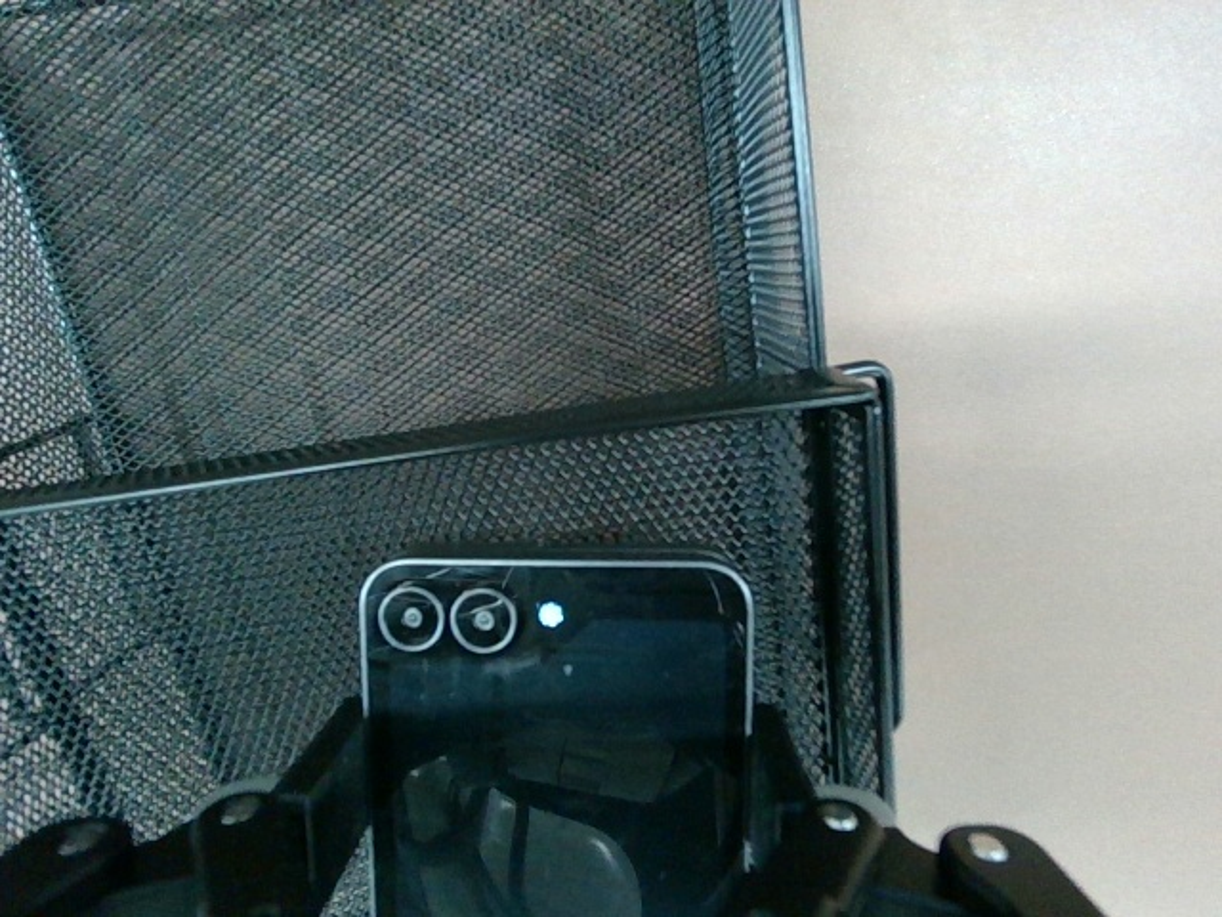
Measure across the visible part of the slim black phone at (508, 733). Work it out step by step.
Actual size ≈ 7.2 cm
Edge pixels: (371, 733), (749, 733)
Size in pixels = 749 − 371 = 378 px
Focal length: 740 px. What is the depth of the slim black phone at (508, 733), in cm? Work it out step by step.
Distance = focal length × actual size / size in pixels = 740 × 7.2 / 378 = 14.1 cm
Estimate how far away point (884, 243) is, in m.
0.27
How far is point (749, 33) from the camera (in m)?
0.17
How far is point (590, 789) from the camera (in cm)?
14.0
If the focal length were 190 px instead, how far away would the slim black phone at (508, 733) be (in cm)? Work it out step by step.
Distance = focal length × actual size / size in pixels = 190 × 7.2 / 378 = 3.6 cm
